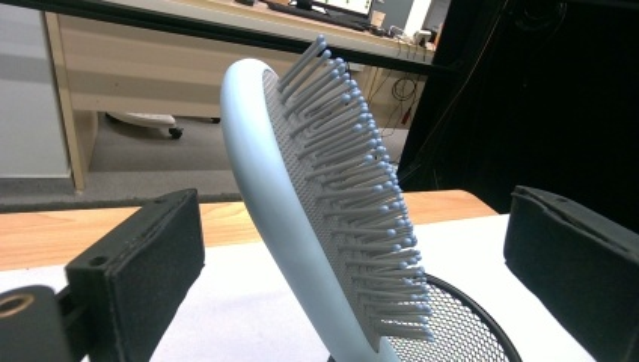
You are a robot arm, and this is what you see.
farther from lens, the light blue hairbrush @ [332, 219] or the surface at [565, 95]:
The surface at [565, 95].
farther from lens, the surface at [106, 183] or the bristles @ [362, 204]:
The surface at [106, 183].
farther from lens, the surface at [214, 148] or the surface at [424, 109]:
The surface at [214, 148].
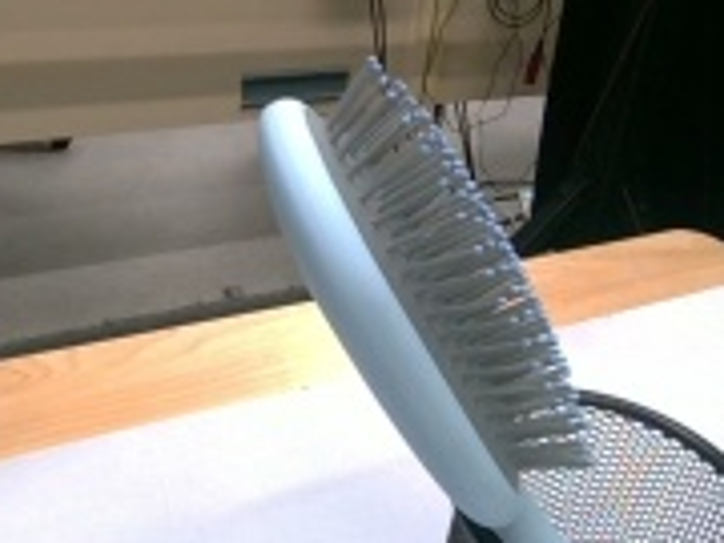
farther from lens, the surface at [416, 323] or the surface at [408, 520]:
The surface at [408, 520].
farther from lens, the surface at [118, 215] or the surface at [351, 150]:
The surface at [118, 215].
farther from lens, the surface at [243, 42] or the surface at [263, 207]:
The surface at [263, 207].
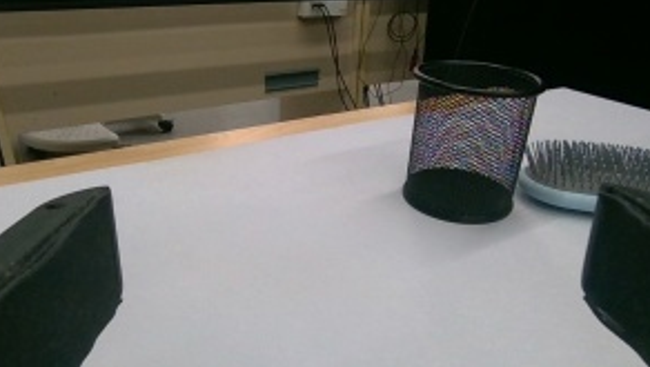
farther from lens, the cup @ [473, 141] or the hairbrush @ [606, 167]:
The hairbrush.
farther from lens, the surface at [94, 365] or the surface at [355, 5]:
The surface at [355, 5].
farther from lens, the surface at [127, 30] or the surface at [136, 350]:
The surface at [127, 30].
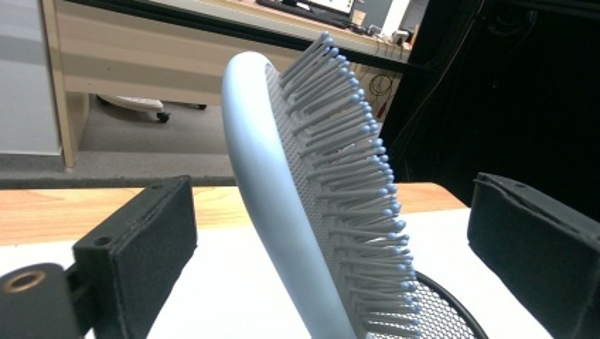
farther from lens, the brush @ [297, 175] or the surface at [140, 60]:
The surface at [140, 60].
farther from lens, the surface at [244, 317] or the surface at [95, 76]:
The surface at [95, 76].
farther from lens, the surface at [299, 180] or the surface at [446, 78]:
The surface at [446, 78].
